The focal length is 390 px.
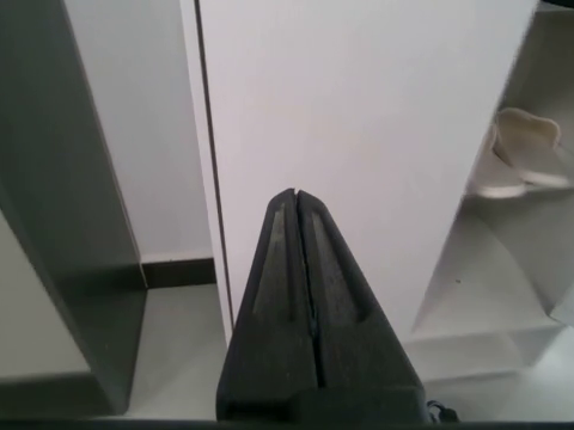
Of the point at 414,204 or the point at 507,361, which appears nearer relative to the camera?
the point at 414,204

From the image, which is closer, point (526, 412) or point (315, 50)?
point (315, 50)

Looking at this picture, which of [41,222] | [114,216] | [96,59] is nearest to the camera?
[41,222]

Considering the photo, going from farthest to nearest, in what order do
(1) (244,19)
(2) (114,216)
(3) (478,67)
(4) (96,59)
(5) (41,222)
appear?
(2) (114,216) > (4) (96,59) > (5) (41,222) > (3) (478,67) > (1) (244,19)

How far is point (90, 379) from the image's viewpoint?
1.528 ft

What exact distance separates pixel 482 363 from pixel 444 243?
30.2 cm

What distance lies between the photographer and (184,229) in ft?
2.14

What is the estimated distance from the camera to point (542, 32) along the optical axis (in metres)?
0.54

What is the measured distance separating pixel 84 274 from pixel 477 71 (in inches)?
17.22

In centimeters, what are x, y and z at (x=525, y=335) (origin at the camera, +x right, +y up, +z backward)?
(34.2, -17.3, -57.4)

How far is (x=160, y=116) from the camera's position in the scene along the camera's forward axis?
53.0 cm

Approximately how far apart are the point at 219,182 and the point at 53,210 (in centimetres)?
18.8

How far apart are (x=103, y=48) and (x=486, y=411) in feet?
2.35

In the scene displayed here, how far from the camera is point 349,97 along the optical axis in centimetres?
28.6

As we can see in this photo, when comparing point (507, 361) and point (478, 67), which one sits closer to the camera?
point (478, 67)

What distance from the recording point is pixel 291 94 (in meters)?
0.28

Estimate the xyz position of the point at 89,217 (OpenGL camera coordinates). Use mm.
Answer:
(-243, -4, -465)

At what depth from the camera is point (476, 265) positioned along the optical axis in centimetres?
60.4

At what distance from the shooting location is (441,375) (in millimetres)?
581

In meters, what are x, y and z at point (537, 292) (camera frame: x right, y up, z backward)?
(0.349, -0.108, -0.560)

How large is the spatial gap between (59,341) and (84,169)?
0.663 feet

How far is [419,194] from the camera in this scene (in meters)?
0.35

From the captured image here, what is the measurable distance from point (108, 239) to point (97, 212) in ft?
0.17
